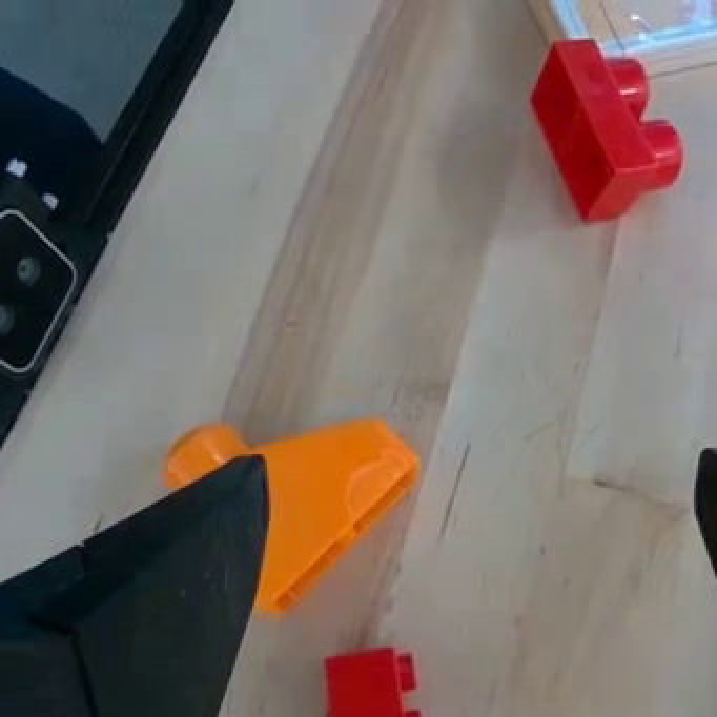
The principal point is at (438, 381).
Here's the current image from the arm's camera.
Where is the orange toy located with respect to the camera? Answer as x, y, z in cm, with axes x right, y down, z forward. [-2.7, 2.8, 20.2]
